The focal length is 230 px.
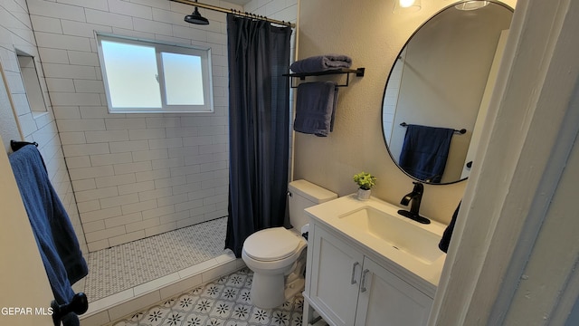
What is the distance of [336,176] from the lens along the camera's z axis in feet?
5.90

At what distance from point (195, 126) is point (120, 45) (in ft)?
2.96

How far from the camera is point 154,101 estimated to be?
228 cm

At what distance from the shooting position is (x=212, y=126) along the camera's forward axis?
251 cm

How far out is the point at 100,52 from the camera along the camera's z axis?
6.37 ft

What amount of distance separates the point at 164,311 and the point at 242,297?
560 millimetres

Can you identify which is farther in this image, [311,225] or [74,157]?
[74,157]

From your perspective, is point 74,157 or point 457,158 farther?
point 74,157

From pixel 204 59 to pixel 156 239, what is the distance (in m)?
1.92

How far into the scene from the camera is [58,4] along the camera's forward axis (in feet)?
5.52

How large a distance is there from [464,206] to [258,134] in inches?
66.2

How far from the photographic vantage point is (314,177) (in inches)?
79.2

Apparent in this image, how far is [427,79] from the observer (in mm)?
1229

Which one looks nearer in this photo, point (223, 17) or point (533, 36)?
point (533, 36)

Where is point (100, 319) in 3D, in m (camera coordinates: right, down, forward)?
(-1.26, 1.04, 1.56)

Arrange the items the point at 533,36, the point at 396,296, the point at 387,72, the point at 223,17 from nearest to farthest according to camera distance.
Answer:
the point at 533,36
the point at 396,296
the point at 387,72
the point at 223,17

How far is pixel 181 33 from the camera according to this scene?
2.18 m

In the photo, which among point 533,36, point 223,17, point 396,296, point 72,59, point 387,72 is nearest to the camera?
point 533,36

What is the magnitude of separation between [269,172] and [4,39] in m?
1.68

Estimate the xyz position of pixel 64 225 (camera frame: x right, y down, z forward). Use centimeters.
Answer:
(-92, 25, 95)

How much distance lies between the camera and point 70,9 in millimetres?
1723

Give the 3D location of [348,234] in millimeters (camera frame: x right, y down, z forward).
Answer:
(289, 351, 1139)

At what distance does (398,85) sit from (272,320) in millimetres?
1757
